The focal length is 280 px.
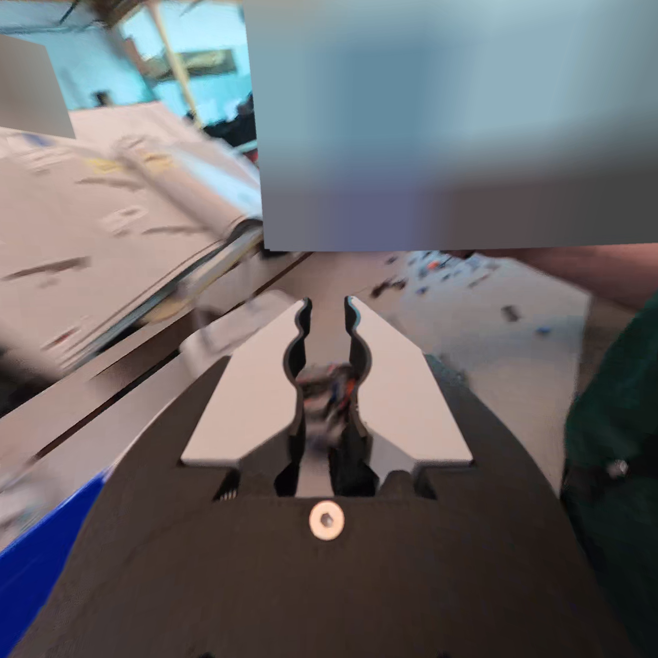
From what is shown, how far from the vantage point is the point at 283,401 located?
77 millimetres

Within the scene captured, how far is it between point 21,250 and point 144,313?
11.4 centimetres

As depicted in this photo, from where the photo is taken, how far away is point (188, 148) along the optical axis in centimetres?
48.4

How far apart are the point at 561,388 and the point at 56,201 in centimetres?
61.8

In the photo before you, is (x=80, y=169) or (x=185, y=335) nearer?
(x=80, y=169)

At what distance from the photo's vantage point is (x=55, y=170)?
1.006 ft

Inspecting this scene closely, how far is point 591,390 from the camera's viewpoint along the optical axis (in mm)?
284

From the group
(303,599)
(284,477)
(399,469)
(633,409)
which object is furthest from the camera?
(284,477)

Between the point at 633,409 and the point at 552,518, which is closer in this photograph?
the point at 552,518

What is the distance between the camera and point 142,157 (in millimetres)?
382

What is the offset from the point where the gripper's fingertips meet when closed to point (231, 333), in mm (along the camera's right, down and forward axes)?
(-189, 24, 384)

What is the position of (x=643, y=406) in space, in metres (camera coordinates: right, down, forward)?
(0.247, 0.061, 0.217)

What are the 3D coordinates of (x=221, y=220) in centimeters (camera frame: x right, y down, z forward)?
(-15.4, -15.5, 39.4)

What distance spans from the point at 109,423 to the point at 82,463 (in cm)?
6.1

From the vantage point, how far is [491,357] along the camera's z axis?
39.4 centimetres

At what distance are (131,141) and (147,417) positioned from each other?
0.40 metres

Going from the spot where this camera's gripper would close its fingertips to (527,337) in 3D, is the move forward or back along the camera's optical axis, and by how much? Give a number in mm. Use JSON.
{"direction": "forward", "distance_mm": 256}

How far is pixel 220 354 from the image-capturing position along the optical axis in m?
0.50

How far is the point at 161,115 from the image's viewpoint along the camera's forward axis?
49.6cm

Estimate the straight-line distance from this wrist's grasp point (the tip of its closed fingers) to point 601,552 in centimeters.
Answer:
32.4

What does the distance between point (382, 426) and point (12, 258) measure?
1.236 feet

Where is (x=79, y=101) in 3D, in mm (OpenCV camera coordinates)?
(-4475, -4076, 4956)

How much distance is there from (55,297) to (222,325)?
0.31 metres

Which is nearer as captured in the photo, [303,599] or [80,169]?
[303,599]

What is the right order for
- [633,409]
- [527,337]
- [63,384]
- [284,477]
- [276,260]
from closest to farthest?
[633,409] → [284,477] → [527,337] → [63,384] → [276,260]

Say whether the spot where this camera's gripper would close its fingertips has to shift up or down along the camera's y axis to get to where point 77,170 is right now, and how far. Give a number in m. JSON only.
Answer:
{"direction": "up", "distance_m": 0.168}

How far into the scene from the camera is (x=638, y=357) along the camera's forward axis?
236 millimetres
